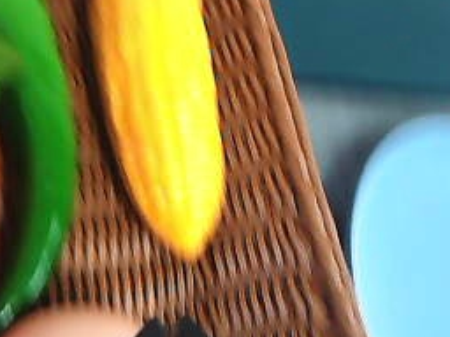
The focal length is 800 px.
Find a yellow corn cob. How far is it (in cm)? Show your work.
Location: (148, 23)
Opposite edges: (105, 99), (213, 83)
Span in the image = sqrt((213 - 105)^2 + (99 - 83)^2) = 109 px
Real span ≈ 4.3 cm
Distance from the camera = focal length * real span / span in the image = 800 * 4.3 / 109 = 31.6 cm
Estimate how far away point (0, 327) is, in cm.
26.4
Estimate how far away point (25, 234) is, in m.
0.277
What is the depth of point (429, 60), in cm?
49.1
